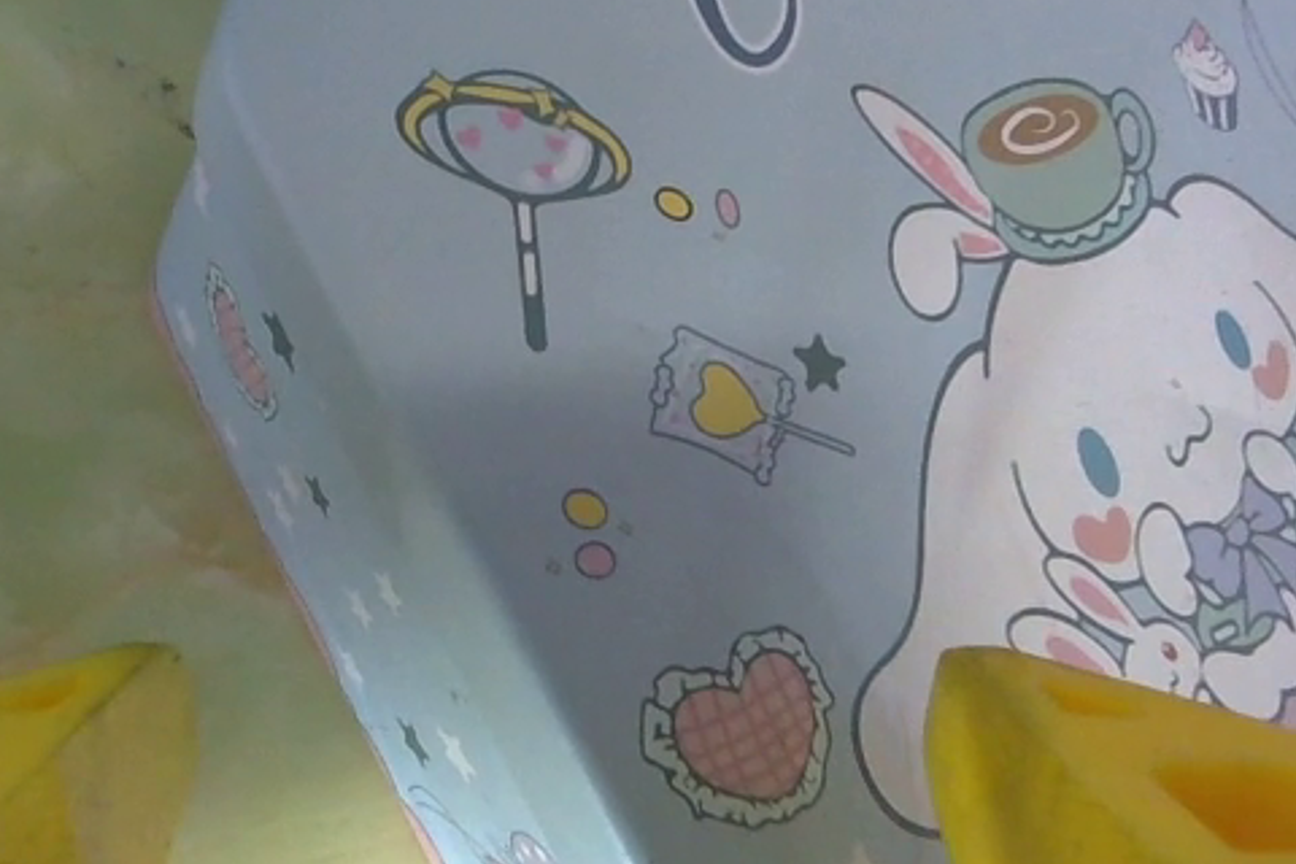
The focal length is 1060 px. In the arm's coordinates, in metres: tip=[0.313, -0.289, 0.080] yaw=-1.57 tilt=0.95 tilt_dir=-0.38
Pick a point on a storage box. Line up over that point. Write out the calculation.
Storage box: pixel (751, 268)
Where the gripper would land: (557, 633)
Offset right in the image ~ 0.015 m
Offset up in the image ~ 0.035 m
Image right, in the arm's axes = (cos(yaw), sin(yaw)) = (cos(-1.57), sin(-1.57)) = (0.001, -1.000)
Image up, in the arm's axes = (-sin(yaw), cos(yaw)) = (1.000, 0.001)
Move = offset right * image right + offset up * image up = 0.015 * (0.001, -1.000) + 0.035 * (1.000, 0.001) = (0.035, -0.015) m
Goal = tip + move = (0.313, -0.289) + (0.035, -0.015) = (0.348, -0.304) m
Length of the move = sqrt(0.035**2 + (-0.015)**2) = 0.038 m
Lined up to begin with (within 0.02 m)? 0.038 >= 0.02, so no
